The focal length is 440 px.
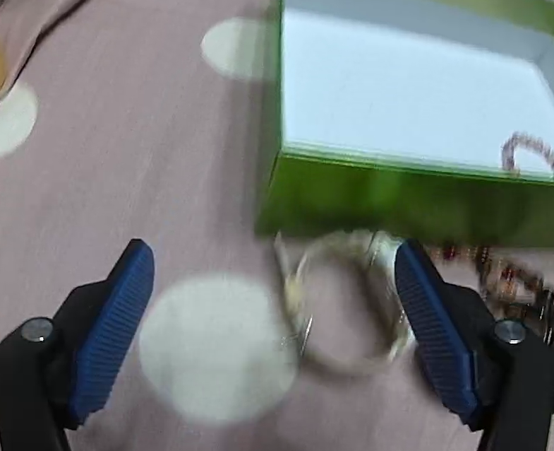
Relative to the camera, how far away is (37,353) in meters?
0.071

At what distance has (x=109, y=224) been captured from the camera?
0.689 feet

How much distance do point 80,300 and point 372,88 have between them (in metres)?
0.256

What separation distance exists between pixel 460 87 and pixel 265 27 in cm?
16.3

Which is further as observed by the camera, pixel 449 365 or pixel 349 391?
pixel 349 391

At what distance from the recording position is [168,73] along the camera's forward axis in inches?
10.48

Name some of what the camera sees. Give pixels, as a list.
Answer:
- pale wire bangle (347,307)

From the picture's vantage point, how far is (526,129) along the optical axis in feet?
0.989

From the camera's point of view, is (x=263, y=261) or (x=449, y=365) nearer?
(x=449, y=365)

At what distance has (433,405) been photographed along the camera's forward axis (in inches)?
7.61

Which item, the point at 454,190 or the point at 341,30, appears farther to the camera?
the point at 341,30

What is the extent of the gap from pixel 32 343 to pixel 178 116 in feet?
0.654

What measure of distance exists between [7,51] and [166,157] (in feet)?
0.482

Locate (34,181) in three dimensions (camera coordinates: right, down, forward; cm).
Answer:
(-13.3, -1.9, 21.1)

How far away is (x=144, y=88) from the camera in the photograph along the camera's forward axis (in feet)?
0.842

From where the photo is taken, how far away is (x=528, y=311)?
0.220 meters

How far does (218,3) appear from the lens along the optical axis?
313 mm

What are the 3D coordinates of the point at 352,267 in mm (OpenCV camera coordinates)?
(39, 23, 224)
